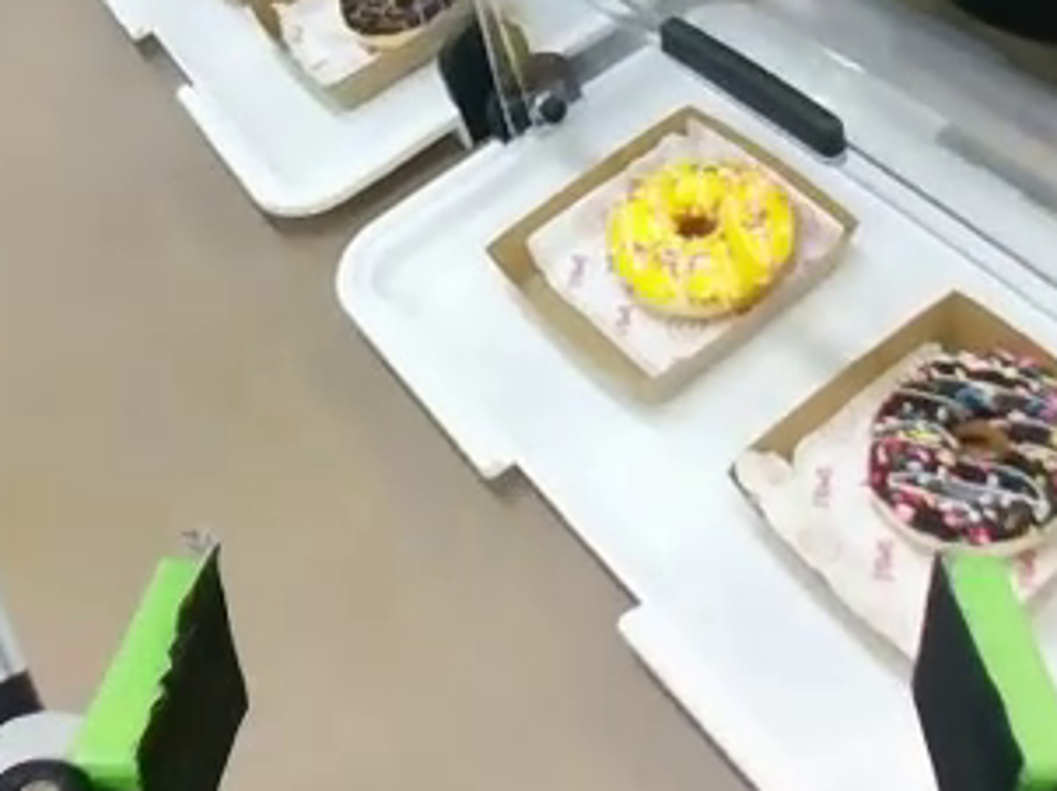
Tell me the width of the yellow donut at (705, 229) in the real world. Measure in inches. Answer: 3.7 in.
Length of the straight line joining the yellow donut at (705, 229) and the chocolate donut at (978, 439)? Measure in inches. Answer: 7.4 in.
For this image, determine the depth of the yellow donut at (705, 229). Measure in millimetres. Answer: 644 mm.
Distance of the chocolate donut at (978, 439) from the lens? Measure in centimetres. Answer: 51.1 cm.
